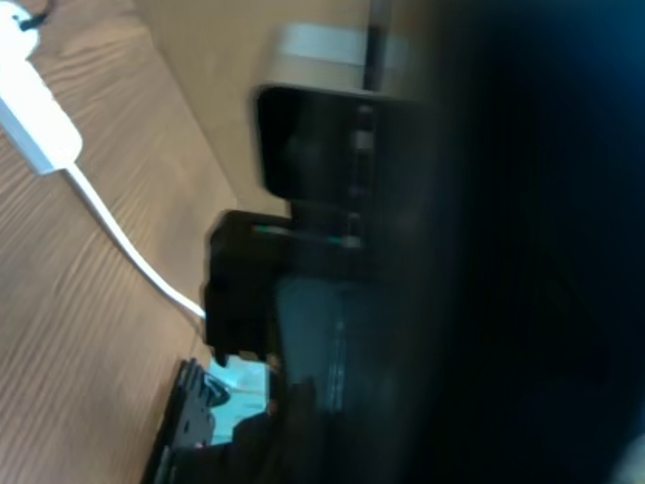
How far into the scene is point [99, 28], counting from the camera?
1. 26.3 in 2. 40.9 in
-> 1. 26.3 in
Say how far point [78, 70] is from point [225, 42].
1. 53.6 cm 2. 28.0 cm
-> 2. 28.0 cm
